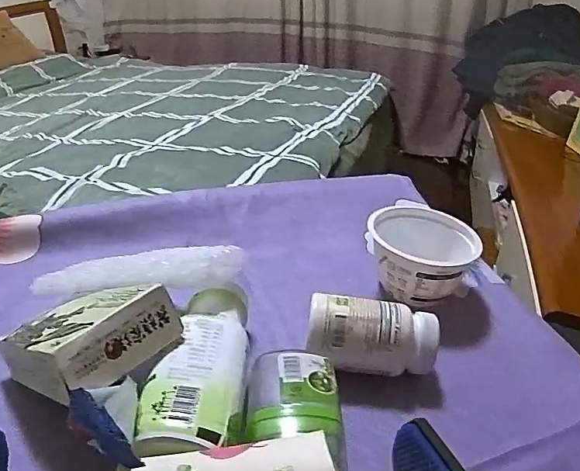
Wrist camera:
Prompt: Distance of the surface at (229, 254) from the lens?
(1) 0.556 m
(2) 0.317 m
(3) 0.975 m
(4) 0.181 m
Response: (2)

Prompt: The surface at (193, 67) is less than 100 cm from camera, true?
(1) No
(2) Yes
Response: (1)

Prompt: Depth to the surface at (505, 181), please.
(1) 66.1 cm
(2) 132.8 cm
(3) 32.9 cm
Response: (2)

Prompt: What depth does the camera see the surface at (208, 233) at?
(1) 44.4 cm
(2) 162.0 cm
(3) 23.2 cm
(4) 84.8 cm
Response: (1)

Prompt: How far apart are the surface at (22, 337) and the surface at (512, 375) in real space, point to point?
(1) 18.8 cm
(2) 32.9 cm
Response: (2)

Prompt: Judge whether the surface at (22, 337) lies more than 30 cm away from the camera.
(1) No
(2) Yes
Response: (1)

